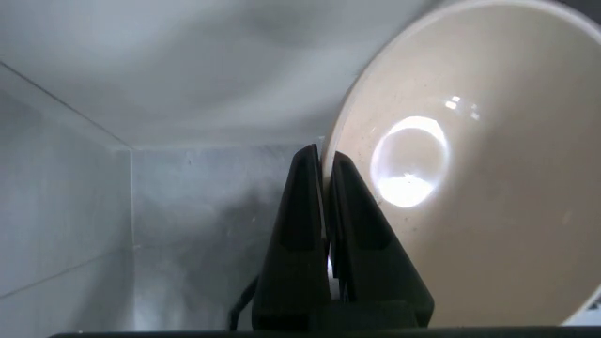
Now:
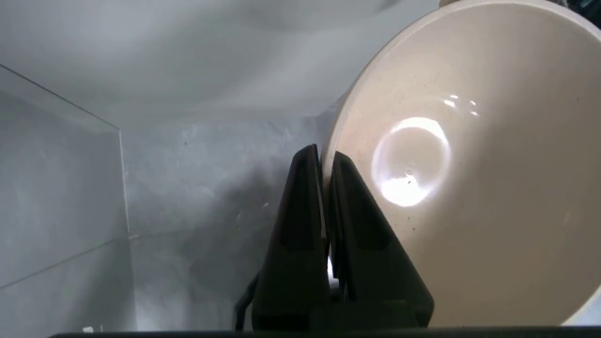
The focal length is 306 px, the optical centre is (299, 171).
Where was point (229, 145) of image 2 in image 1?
[228, 166]
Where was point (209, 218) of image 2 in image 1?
[207, 232]
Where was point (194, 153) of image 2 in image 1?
[197, 172]
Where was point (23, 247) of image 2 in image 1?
[55, 252]
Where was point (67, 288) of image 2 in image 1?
[83, 290]
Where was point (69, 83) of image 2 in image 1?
[102, 116]
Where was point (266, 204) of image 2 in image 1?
[260, 220]
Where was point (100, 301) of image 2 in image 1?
[107, 305]
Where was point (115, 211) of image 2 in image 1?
[123, 223]
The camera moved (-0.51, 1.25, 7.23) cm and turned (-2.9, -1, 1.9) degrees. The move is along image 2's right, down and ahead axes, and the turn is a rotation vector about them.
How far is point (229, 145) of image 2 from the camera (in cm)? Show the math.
Match in image 1: (228, 166)
Lens distortion: small
Corrected for the turn = (228, 166) rotated by (2.9, 1, -1.9) degrees = (233, 153)
Shift in y = 153 − 145 = 8 px, too small to triangulate
Estimated depth ≈ 70.0 cm
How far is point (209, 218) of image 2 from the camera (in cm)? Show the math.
Match in image 1: (207, 232)
Lens distortion: small
Corrected for the turn = (207, 232) rotated by (2.9, 1, -1.9) degrees = (215, 219)
Shift in x = 215 − 209 = 6 px, too small to triangulate
Estimated depth ≈ 69.3 cm
